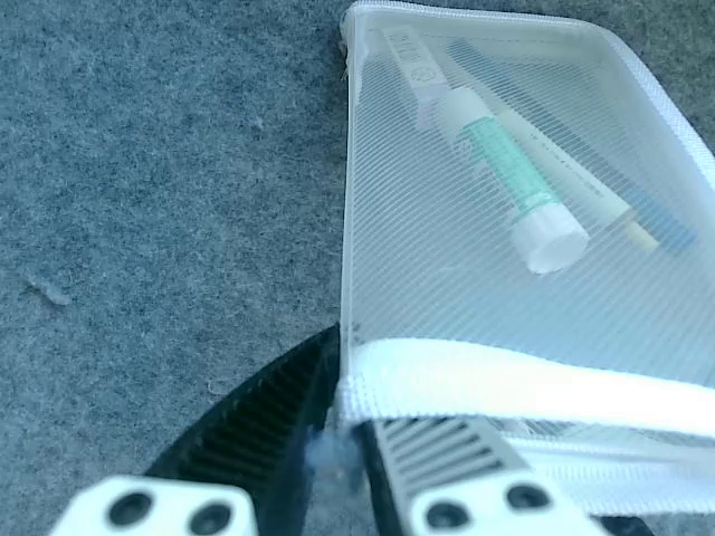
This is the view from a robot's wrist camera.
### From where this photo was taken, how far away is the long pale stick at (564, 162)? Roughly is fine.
20 cm

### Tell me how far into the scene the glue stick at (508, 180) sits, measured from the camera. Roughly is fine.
18 cm

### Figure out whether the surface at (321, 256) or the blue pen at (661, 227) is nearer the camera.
the blue pen at (661, 227)

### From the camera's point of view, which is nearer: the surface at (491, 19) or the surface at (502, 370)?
the surface at (502, 370)

